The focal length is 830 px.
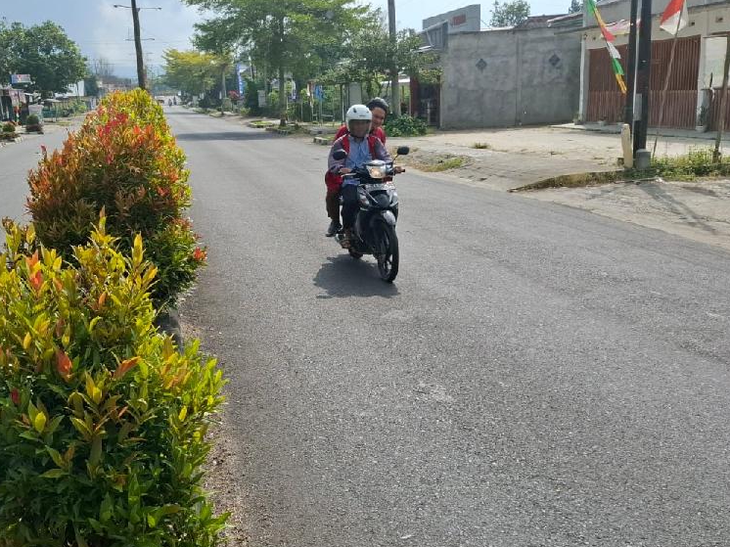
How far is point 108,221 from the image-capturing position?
17.5ft

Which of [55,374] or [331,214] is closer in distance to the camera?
[55,374]

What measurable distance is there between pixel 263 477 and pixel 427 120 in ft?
115

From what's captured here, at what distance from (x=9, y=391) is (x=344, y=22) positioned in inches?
1703

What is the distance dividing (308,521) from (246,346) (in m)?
2.60

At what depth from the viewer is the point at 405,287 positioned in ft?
25.7

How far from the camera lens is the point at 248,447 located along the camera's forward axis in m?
4.36

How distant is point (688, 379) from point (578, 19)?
42.1 metres

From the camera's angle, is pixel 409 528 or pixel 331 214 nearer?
pixel 409 528

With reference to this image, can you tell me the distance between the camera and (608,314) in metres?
6.84

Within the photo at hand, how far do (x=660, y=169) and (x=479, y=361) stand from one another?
11.7 meters

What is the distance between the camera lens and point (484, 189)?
16.6 meters

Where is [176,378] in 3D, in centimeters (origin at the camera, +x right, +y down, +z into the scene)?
(-57, 32, 248)

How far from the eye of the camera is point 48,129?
57688 mm

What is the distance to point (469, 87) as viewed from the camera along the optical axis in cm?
3595

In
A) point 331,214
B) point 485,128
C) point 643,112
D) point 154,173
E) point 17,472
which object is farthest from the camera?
point 485,128

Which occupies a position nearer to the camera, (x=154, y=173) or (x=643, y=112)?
(x=154, y=173)

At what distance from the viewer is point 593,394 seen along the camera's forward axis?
507cm

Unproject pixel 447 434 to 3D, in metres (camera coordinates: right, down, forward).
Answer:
(0.44, 0.86, 4.49)

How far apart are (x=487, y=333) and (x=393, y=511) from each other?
9.27 feet

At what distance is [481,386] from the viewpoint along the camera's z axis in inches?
205

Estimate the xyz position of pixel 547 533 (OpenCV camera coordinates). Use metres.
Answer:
(0.75, 1.08, 3.50)

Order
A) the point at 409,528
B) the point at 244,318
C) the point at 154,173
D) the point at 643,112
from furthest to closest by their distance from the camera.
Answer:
the point at 643,112, the point at 244,318, the point at 154,173, the point at 409,528
